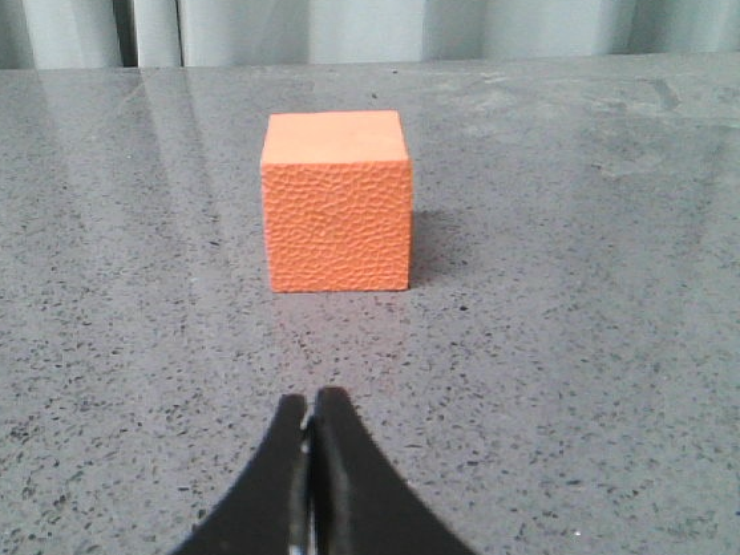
* **the pebbled orange cube width estimate (inches):** 2.3
* **the pebbled orange cube depth (from camera) (inches):** 10.3
